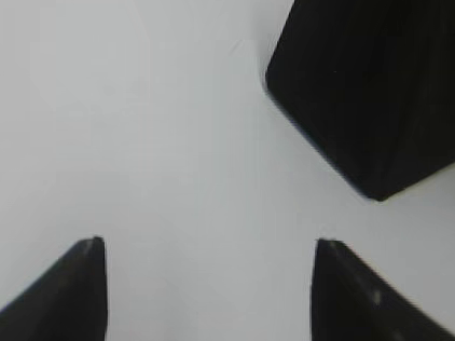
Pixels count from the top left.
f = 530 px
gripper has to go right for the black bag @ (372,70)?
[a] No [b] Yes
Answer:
b
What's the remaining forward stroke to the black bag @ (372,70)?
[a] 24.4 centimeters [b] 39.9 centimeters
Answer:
a
